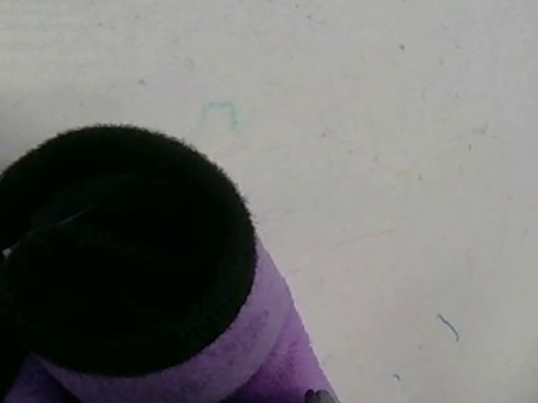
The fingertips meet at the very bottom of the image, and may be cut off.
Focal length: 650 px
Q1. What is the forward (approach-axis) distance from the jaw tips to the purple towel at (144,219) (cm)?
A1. approximately 0.5 cm

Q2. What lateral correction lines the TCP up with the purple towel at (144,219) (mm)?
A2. left 19 mm

